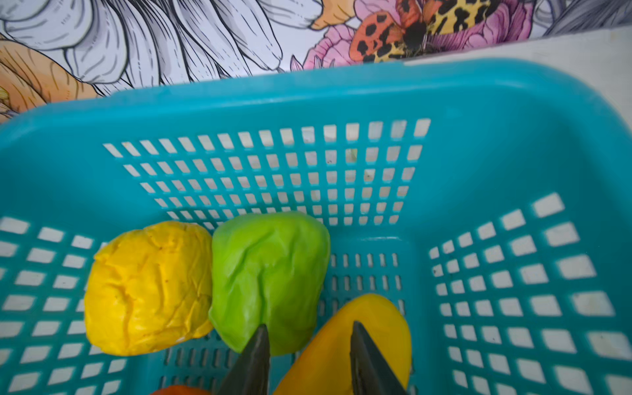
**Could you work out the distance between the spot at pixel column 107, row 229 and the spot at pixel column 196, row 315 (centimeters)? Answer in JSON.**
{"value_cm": 8.9}

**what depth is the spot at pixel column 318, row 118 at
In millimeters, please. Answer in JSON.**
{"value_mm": 101}

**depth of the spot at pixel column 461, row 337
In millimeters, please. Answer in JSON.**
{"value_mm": 116}

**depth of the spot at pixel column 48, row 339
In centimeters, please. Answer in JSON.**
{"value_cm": 11.7}

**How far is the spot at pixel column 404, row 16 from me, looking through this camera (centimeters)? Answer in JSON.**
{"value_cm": 23.6}

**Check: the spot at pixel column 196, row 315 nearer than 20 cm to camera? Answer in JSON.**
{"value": true}

